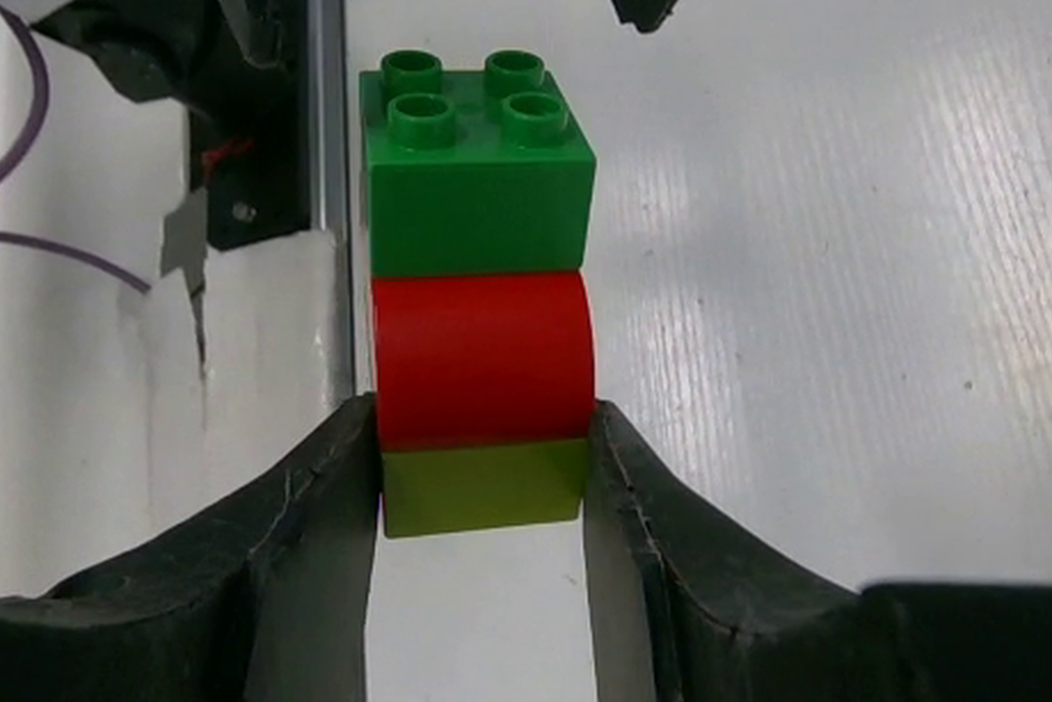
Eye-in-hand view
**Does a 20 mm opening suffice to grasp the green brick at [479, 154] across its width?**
no

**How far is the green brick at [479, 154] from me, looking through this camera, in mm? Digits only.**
123

